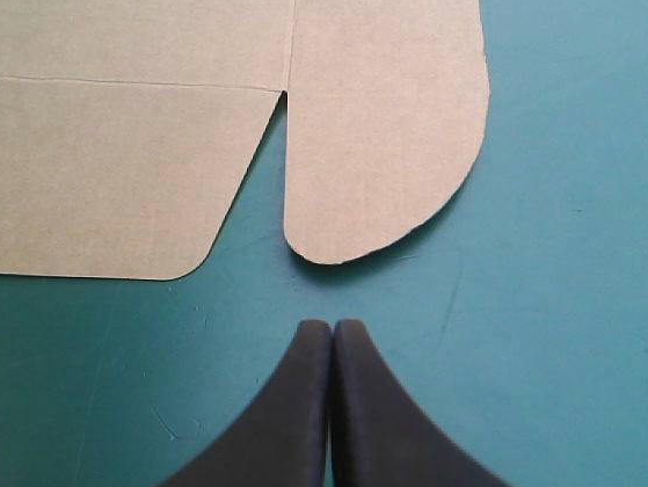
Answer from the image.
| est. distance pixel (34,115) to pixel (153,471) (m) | 0.159 |
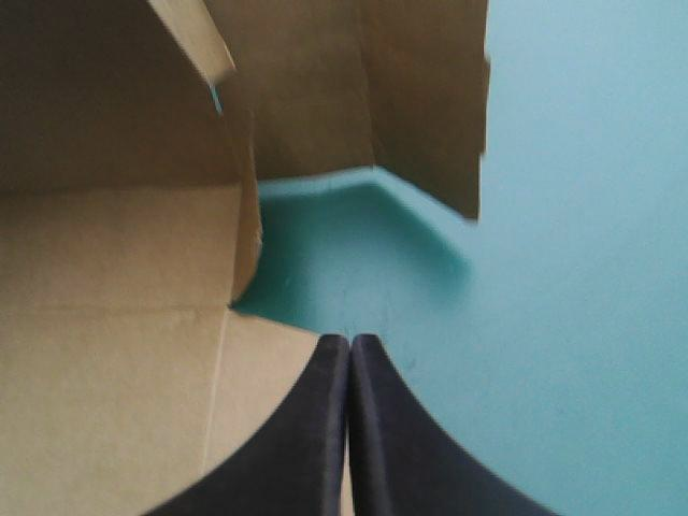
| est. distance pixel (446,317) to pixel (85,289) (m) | 0.246 |
